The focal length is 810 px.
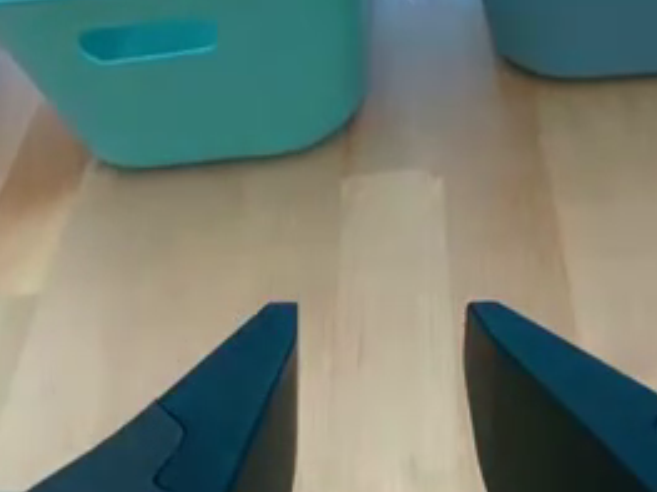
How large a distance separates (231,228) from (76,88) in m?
0.096

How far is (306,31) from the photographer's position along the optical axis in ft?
1.119

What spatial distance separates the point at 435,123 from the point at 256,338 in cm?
32.9

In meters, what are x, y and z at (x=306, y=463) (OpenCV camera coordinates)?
(-0.009, 0.080, 0.304)

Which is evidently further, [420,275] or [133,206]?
[133,206]

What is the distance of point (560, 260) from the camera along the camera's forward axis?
33.9 centimetres

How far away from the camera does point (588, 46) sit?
0.382m

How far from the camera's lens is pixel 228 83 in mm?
358

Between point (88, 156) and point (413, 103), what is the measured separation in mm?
180

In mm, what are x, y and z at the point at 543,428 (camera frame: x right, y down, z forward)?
(21, 18, 81)

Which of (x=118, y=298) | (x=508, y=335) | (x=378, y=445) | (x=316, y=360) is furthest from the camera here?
(x=118, y=298)

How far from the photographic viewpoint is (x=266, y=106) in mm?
371

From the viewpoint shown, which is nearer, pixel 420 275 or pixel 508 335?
pixel 508 335

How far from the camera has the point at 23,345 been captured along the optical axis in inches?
14.36

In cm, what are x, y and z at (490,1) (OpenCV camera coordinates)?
(7.9, -12.0, 39.2)

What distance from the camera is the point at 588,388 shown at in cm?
8.0

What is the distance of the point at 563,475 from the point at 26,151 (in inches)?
17.10

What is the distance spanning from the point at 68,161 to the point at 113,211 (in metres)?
0.056

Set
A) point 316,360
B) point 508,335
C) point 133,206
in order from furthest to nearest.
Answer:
point 133,206 > point 316,360 > point 508,335

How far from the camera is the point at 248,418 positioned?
7.2cm

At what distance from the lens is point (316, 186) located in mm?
395

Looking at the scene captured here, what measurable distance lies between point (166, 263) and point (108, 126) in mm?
71

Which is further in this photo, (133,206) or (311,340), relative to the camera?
(133,206)
